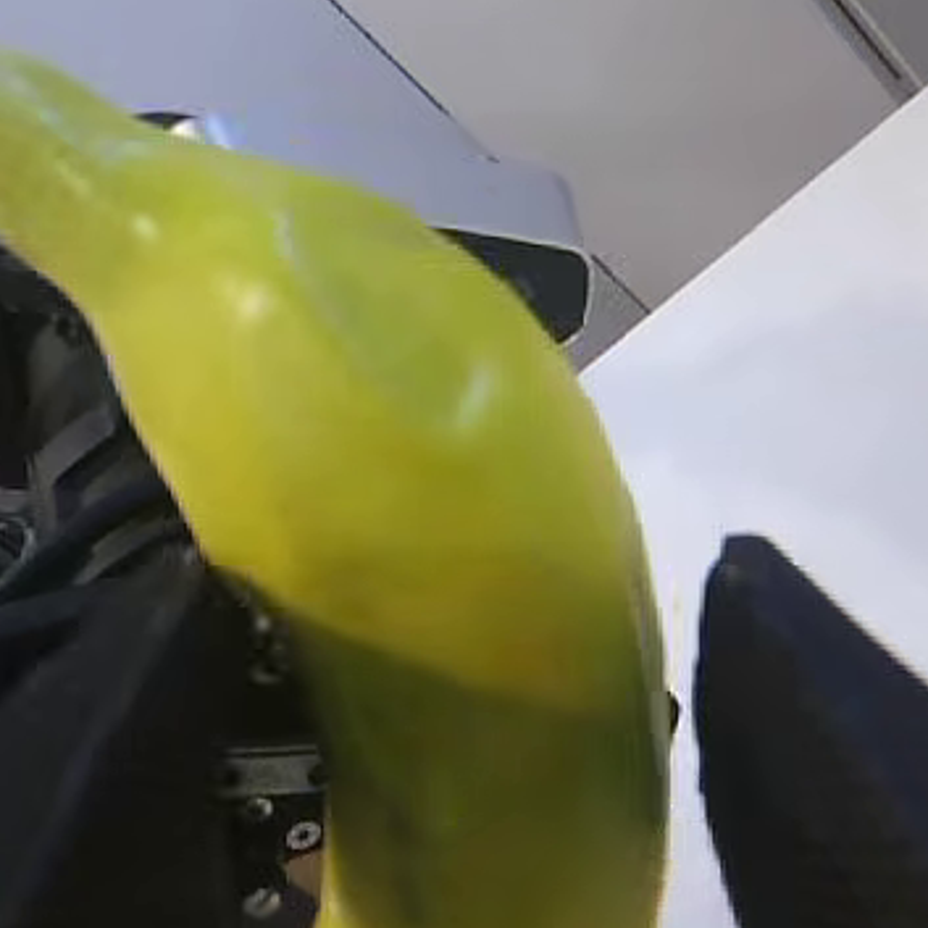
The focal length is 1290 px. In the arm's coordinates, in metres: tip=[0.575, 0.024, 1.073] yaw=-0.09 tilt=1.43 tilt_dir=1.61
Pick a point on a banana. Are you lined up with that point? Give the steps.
Banana: pixel (382, 511)
Where the gripper would land if lowered straight down: (449, 575)
Offset right in the image ≈ 0.007 m (measured in the arm's xy plane; from this camera angle, the point appears left of the landing spot)
Offset up in the image ≈ -0.009 m (measured in the arm's xy plane; from this camera angle, the point appears above the landing spot)
Image right, in the arm's axes = (cos(yaw), sin(yaw)) = (cos(-0.09), sin(-0.09)) = (0.996, -0.090)
Image up, in the arm's axes = (-sin(yaw), cos(yaw)) = (0.090, 0.996)
Move = offset right × image right + offset up × image up = 0.007 × (0.996, -0.090) + (-0.009) × (0.090, 0.996) = (0.006, -0.010) m
New position = tip + move = (0.575, 0.024) + (0.006, -0.010) = (0.581, 0.014) m
Length of the move = √(0.006² + (-0.010)²) = 0.012 m
Lined up (within 0.02 m)? 0.012 < 0.02, so yes
